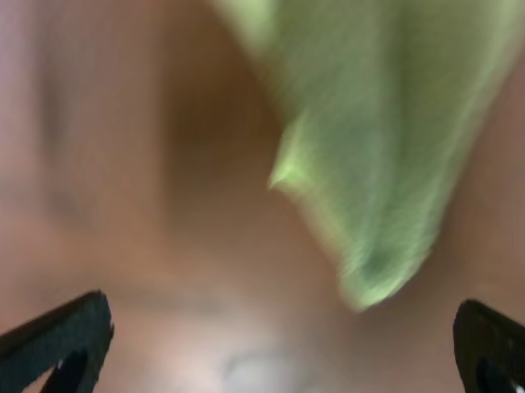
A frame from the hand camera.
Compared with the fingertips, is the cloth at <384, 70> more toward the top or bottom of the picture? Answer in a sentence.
The cloth at <384, 70> is closer to the top edge than the fingertips.
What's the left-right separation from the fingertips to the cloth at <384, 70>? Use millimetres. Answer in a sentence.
Lining my fingers up with the cloth at <384, 70> takes a sideways move of 60 millimetres to the right.
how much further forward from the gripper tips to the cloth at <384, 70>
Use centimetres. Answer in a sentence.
Depth-wise, along the approach, the cloth at <384, 70> lies in front of the fingers by 14.6 centimetres.
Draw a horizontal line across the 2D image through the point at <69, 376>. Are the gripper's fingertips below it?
No.
